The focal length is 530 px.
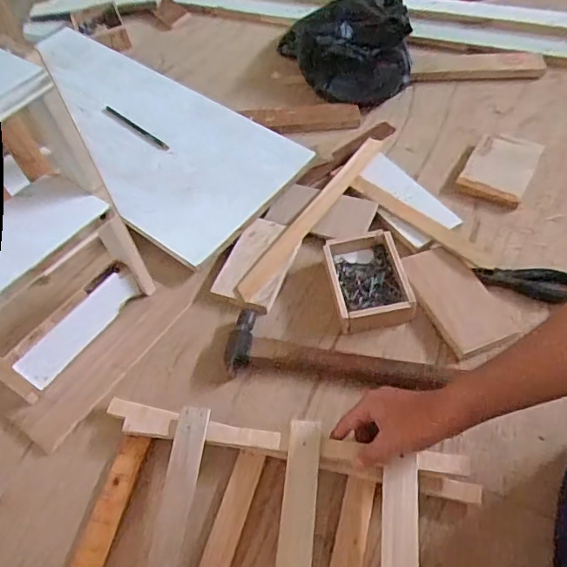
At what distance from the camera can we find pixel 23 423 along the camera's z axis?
65.5 centimetres

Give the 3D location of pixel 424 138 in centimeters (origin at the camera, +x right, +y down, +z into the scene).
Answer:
(23.7, -24.3, 88.4)

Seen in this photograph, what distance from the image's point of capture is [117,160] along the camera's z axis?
2.976 ft

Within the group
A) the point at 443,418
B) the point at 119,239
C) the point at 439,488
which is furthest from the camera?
the point at 119,239

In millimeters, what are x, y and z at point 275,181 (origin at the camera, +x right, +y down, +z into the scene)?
(-13, -166, 856)

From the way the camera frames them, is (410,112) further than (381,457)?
Yes

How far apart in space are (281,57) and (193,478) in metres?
0.855

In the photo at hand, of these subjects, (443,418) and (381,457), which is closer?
(443,418)

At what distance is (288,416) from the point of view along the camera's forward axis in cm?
66.2

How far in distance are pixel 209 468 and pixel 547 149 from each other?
27.36 inches

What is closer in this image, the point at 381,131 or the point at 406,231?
the point at 406,231

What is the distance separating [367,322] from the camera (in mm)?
697

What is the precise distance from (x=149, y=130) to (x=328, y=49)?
36.4 cm

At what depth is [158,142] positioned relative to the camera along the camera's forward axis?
89.7cm

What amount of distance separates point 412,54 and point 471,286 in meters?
0.539

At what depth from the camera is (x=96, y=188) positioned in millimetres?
572

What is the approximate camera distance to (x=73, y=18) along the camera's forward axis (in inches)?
48.50

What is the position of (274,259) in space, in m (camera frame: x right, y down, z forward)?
(-0.013, -0.034, 0.762)

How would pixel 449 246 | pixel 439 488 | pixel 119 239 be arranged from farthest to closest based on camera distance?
pixel 449 246 → pixel 119 239 → pixel 439 488

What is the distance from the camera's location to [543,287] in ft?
2.254

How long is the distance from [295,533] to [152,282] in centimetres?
38.9

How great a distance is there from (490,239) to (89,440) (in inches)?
23.92

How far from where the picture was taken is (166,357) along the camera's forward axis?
2.276 ft
